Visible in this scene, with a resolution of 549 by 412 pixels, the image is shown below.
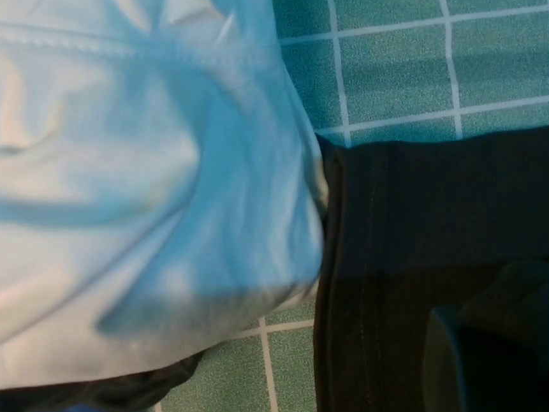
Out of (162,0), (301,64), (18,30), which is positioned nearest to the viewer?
(18,30)

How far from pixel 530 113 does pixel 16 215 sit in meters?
0.207

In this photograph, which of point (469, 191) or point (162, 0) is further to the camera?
point (469, 191)

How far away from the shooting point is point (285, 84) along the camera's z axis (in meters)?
0.213

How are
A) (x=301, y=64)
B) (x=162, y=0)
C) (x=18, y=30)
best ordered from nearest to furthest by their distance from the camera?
1. (x=18, y=30)
2. (x=162, y=0)
3. (x=301, y=64)

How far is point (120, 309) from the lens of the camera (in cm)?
16.6

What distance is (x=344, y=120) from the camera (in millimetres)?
243

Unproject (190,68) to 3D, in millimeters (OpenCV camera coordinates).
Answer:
(-26, -43, 179)

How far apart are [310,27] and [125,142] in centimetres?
11.7

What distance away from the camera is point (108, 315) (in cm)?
16.3

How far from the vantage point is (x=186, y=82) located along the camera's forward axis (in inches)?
6.91

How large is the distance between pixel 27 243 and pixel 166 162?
1.68 inches

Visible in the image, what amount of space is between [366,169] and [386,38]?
60 mm

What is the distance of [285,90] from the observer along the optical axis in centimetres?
21.4

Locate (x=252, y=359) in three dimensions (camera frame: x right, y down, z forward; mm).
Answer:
(-9, 64, 239)

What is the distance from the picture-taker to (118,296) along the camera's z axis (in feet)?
0.537

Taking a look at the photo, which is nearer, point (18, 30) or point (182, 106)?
point (18, 30)

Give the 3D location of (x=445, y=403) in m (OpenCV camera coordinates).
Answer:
(0.030, 0.035, 0.103)

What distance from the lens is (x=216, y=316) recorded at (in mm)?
192

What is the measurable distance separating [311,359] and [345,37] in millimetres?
136

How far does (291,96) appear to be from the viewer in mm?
219

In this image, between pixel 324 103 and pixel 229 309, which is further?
pixel 324 103

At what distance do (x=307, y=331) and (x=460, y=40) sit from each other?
0.139 metres
